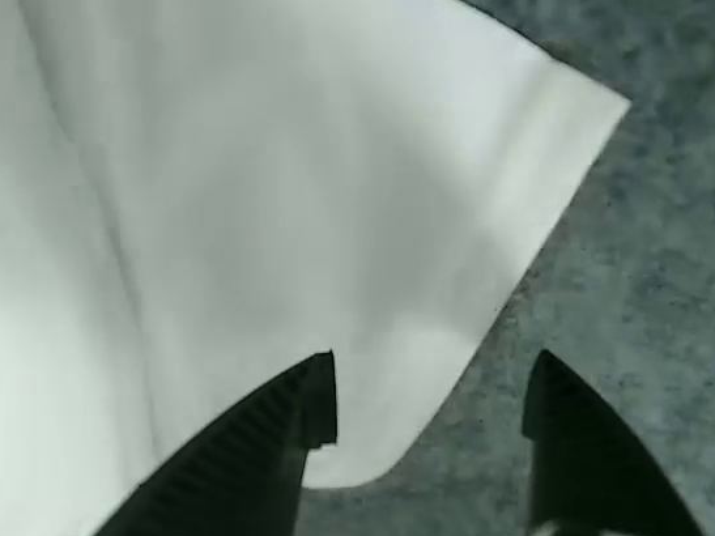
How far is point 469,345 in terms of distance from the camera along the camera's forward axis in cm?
13.9

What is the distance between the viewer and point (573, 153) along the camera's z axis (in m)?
0.121

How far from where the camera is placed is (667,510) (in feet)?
0.261

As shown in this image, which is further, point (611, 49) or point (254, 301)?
point (254, 301)

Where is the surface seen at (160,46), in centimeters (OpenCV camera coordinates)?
(-3.9, -4.4, 11.7)

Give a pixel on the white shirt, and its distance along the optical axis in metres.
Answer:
(216,191), 0.127 metres

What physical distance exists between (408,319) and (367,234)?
0.023 m

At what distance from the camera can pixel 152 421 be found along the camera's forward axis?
15.0cm

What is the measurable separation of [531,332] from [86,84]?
0.109 metres

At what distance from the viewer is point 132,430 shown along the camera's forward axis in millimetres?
151

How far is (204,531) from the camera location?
3.31 inches

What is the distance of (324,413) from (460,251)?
0.150 ft

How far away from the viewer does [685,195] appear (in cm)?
12.2

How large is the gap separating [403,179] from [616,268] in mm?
51

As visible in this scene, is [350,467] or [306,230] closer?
[306,230]

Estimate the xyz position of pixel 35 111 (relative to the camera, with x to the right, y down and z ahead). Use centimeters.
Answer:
(-6.6, -3.2, 12.3)

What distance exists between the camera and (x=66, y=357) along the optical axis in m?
0.144

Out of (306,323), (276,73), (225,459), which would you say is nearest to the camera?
(225,459)
